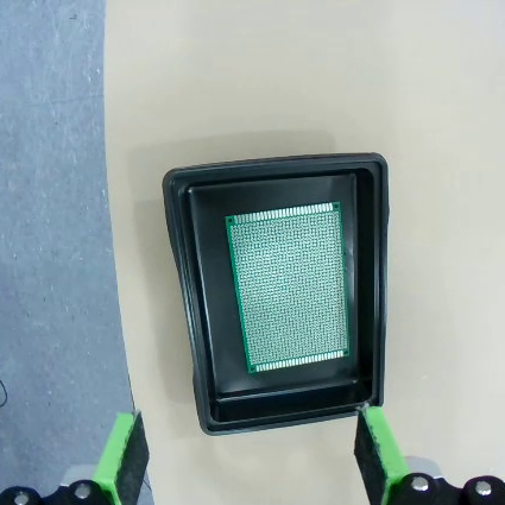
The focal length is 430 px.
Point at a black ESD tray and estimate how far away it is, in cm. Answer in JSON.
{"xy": [235, 401], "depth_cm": 31.9}
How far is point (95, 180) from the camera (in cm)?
107.9
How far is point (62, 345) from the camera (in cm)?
121.7
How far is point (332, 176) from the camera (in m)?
0.275
